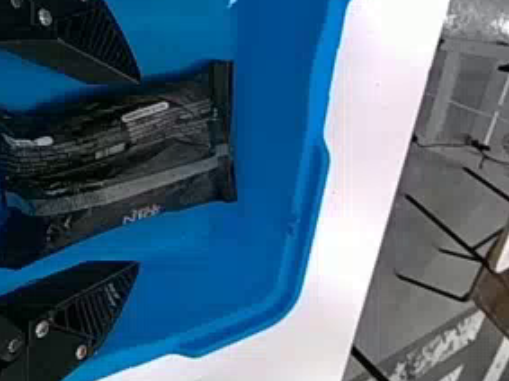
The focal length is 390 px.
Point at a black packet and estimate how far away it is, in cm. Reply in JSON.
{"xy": [110, 160], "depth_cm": 19.2}
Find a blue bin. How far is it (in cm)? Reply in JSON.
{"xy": [222, 252], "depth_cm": 27.6}
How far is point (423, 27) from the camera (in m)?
0.334
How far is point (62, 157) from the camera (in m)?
0.180
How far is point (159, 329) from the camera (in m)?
0.218
